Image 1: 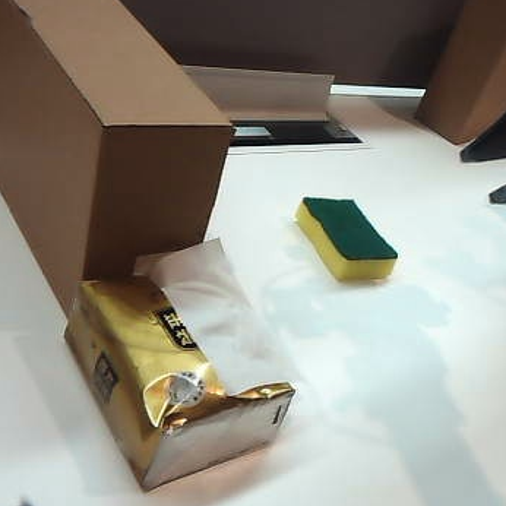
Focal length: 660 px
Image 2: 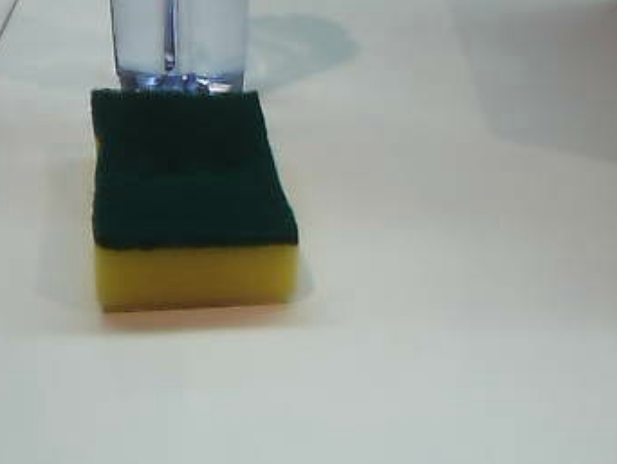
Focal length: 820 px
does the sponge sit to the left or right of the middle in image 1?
right
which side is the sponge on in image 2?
left
